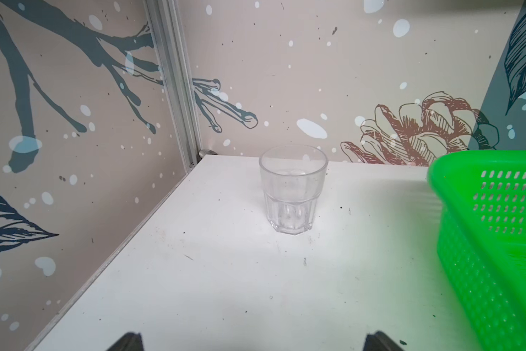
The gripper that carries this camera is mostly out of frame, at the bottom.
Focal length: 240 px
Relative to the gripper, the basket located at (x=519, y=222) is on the right.
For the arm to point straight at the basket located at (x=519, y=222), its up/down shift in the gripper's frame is 45 mm down.
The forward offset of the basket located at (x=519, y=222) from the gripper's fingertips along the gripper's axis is 162 mm.
